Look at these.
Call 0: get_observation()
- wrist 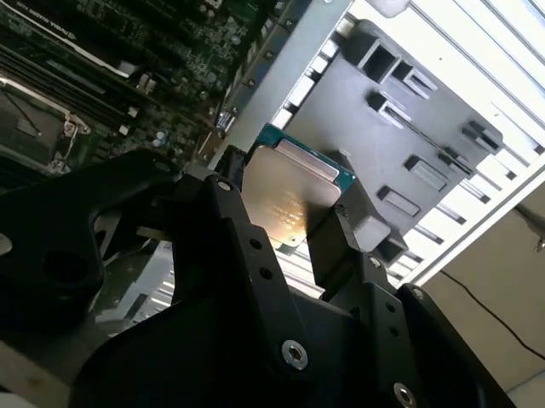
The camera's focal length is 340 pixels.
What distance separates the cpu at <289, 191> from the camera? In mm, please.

138 millimeters

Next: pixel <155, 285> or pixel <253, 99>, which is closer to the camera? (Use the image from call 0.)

pixel <253, 99>

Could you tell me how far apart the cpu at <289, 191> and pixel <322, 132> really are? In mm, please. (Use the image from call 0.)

243 millimeters

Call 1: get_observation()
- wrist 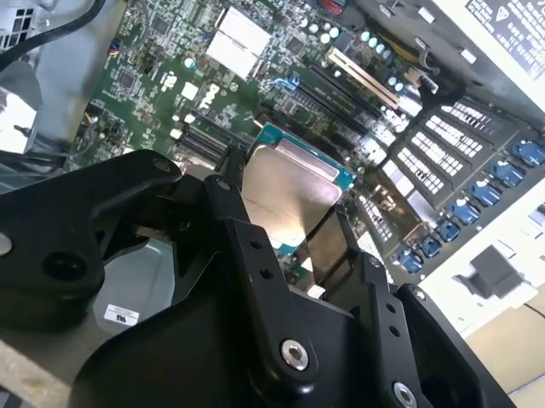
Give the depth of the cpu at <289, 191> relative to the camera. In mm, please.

143 millimeters

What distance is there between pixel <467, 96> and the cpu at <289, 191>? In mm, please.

256 millimeters

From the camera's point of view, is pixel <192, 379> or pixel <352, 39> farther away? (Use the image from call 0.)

pixel <352, 39>

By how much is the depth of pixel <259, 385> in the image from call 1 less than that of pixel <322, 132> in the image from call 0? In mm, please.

306 millimeters

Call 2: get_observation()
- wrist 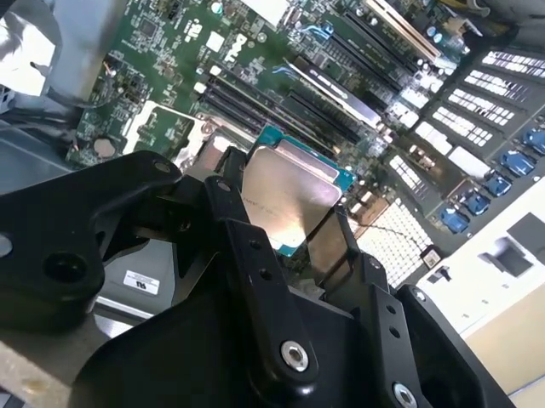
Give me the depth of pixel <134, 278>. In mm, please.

294 millimeters

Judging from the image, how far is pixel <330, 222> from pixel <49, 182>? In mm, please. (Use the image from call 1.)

104 millimeters

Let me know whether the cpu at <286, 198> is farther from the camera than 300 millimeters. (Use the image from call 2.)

no

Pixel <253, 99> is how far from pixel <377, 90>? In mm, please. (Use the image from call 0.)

214 millimeters

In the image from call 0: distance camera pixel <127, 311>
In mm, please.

279 millimeters

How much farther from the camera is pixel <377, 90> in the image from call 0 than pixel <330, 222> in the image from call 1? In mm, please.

199 millimeters

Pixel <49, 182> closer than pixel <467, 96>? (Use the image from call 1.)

yes

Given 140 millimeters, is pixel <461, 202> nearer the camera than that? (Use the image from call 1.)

no

